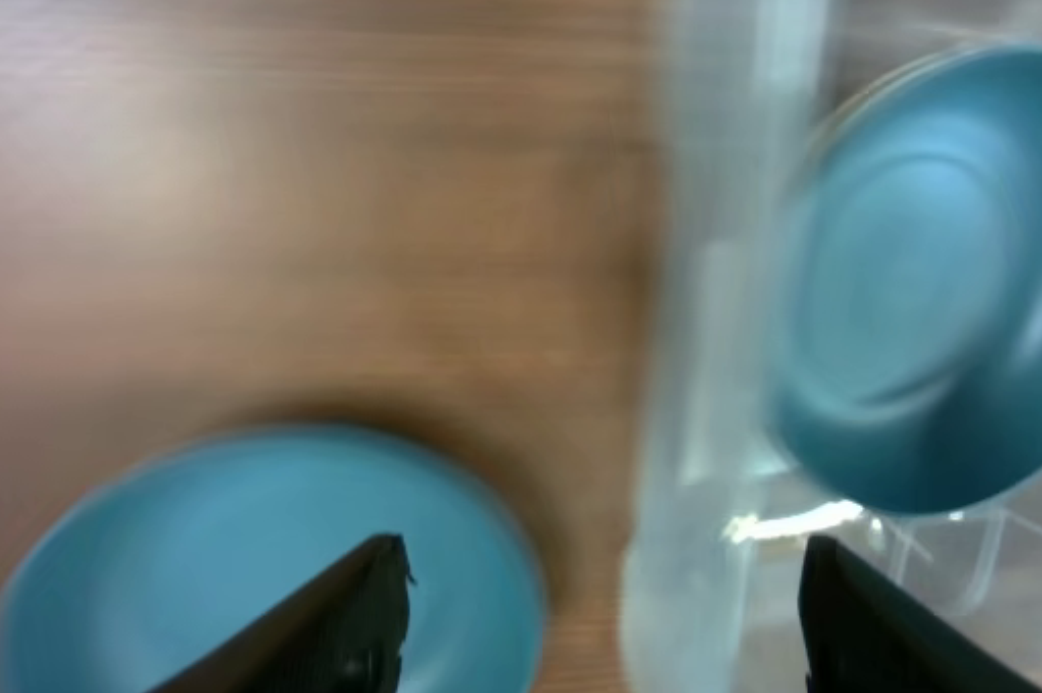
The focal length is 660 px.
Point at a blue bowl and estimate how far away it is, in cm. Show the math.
Position in the image: (977, 235)
Edges: (959, 508), (985, 52)
Apparent size = sqrt((985 - 959)^2 + (508 - 52)^2) = 457 px
True size ≈ 19.9 cm
Depth = focal length * true size / apparent size = 660 * 19.9 / 457 = 28.7 cm
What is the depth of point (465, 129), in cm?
26.7
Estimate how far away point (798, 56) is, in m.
0.289
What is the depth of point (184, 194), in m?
0.250
